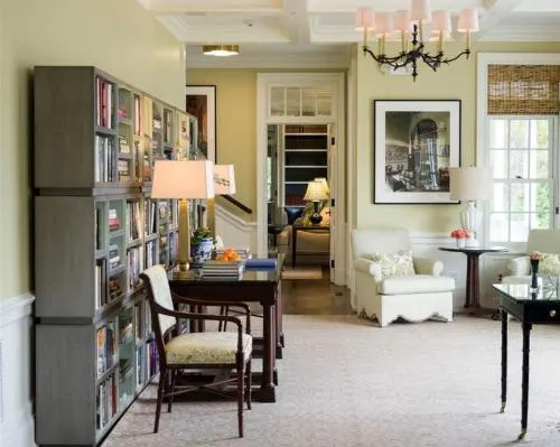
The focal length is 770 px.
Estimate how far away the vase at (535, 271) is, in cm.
440.2
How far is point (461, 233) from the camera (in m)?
7.887
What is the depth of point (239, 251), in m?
5.803
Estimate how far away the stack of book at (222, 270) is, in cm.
472.3
